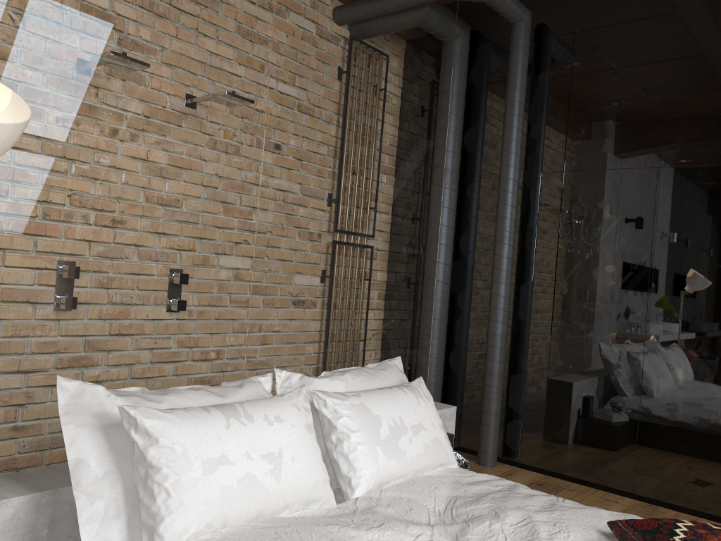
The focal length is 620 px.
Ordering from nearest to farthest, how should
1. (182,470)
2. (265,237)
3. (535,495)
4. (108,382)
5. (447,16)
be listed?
(182,470)
(108,382)
(535,495)
(265,237)
(447,16)

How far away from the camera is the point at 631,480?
379 centimetres

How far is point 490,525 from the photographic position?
2051 millimetres

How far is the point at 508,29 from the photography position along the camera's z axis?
4.50 metres

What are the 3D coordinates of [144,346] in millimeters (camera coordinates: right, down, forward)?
(-778, 273, 2252)

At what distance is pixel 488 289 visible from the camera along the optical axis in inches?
176

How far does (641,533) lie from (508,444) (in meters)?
2.46

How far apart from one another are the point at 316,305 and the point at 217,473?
1244 mm

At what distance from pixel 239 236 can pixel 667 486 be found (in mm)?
2908

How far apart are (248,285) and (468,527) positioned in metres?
1.26

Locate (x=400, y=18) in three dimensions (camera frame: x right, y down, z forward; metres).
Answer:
(0.21, -1.33, 3.31)

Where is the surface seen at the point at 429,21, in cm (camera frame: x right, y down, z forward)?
(39, -140, 351)

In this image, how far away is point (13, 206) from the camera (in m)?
1.89

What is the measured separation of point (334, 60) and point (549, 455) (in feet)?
9.37

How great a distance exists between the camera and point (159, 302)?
7.51 ft

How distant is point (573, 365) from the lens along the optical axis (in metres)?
4.05

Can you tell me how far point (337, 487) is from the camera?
2.40 m

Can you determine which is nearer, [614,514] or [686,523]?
[686,523]

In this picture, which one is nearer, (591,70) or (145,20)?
(145,20)

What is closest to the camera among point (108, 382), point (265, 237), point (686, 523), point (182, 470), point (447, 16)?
point (182, 470)

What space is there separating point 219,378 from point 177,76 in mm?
1175

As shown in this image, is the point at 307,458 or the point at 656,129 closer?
the point at 307,458

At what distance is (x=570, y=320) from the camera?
13.4 feet
